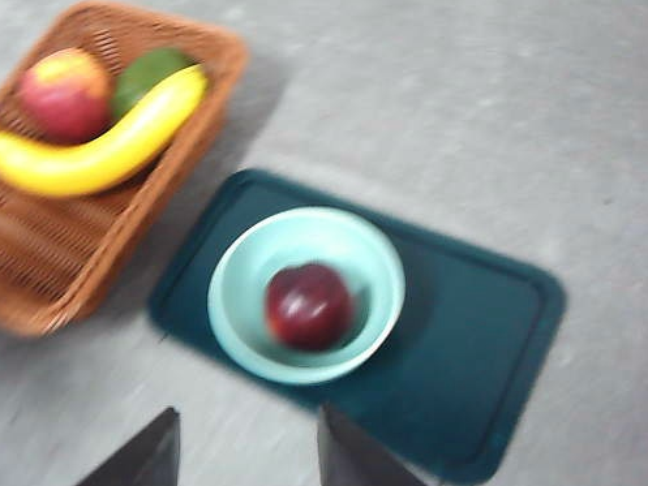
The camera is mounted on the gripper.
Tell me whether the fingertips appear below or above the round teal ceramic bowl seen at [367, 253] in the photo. below
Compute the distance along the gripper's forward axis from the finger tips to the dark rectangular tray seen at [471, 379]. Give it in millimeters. 229 millimeters
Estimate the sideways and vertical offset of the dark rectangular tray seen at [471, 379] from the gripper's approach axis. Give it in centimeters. 14.5 centimeters right, 12.3 centimeters down
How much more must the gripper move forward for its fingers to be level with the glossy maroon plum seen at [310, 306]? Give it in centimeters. 23.0 centimeters
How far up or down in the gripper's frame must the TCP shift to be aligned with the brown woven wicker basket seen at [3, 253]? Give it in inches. 3.2 inches down
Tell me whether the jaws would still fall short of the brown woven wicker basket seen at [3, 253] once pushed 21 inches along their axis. no
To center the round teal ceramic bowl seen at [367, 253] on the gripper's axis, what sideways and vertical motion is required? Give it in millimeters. 79 millimeters right, 49 millimeters down
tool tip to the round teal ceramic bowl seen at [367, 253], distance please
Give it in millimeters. 280 millimeters
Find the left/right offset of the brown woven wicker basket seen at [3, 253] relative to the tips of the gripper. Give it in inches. 8.0 inches left
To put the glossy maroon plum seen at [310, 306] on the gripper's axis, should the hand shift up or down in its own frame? down
